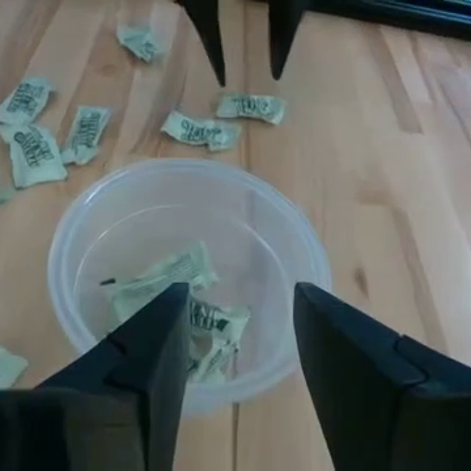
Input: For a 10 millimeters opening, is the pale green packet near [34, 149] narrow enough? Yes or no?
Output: no
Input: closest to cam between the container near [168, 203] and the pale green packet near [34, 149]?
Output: container
